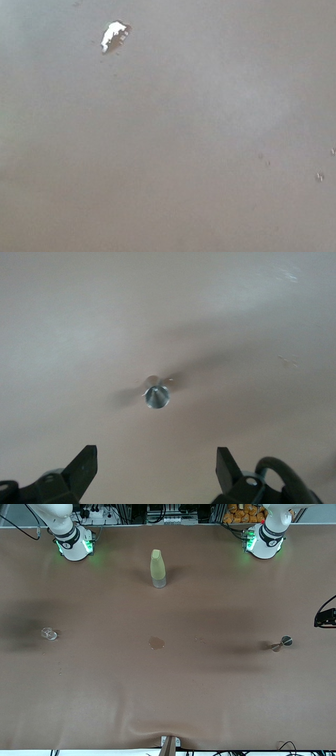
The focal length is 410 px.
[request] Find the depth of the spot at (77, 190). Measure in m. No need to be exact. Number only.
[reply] 0.60
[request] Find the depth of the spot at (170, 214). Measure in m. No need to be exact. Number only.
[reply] 0.49
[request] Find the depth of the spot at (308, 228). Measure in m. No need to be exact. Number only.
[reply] 0.39
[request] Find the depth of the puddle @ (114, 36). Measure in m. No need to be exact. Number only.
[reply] 0.76
